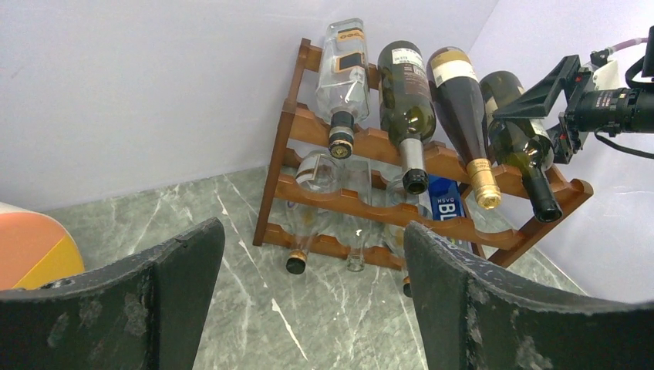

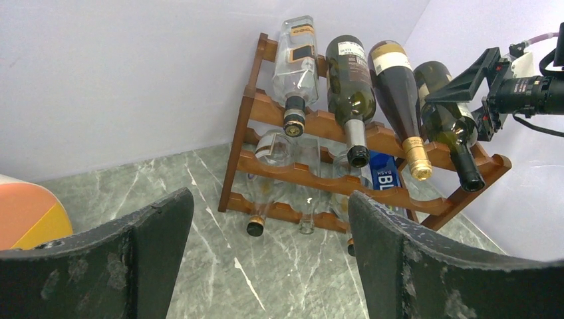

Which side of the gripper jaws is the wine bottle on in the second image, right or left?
right
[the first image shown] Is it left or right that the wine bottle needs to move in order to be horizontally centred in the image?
left
